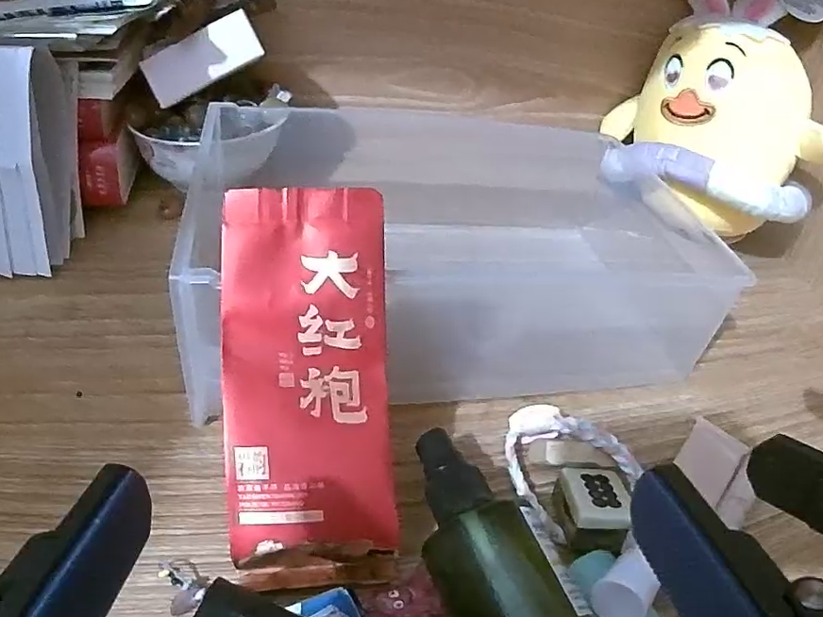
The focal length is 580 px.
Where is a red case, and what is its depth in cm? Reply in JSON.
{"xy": [305, 255], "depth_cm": 18.9}
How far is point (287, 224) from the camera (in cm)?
18.9
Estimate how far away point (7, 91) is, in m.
0.214
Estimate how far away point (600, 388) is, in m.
0.277
